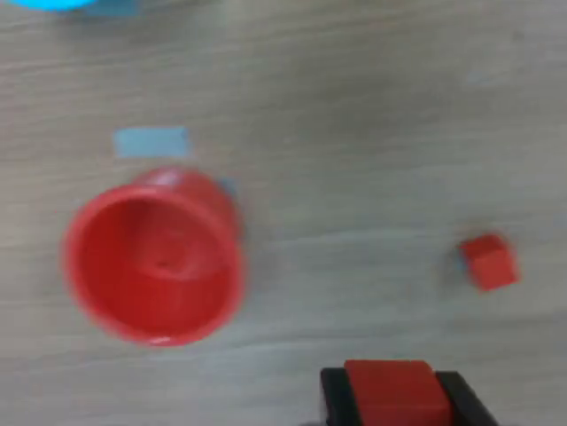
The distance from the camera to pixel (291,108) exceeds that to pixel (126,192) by 2 inches.
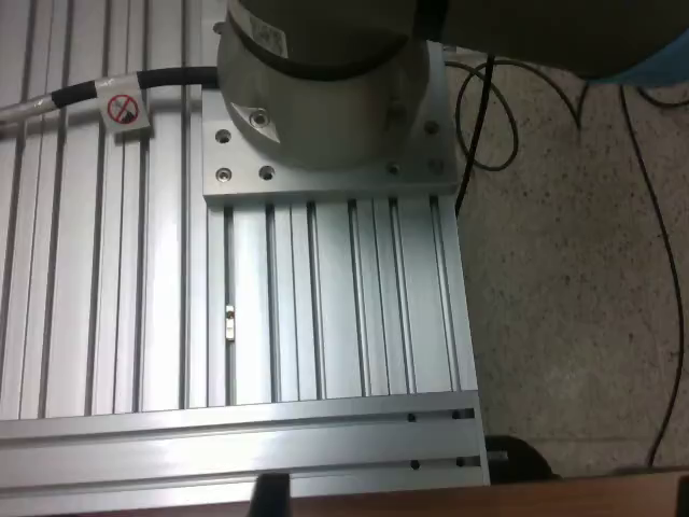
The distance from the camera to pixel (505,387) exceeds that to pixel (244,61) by 32 inches.
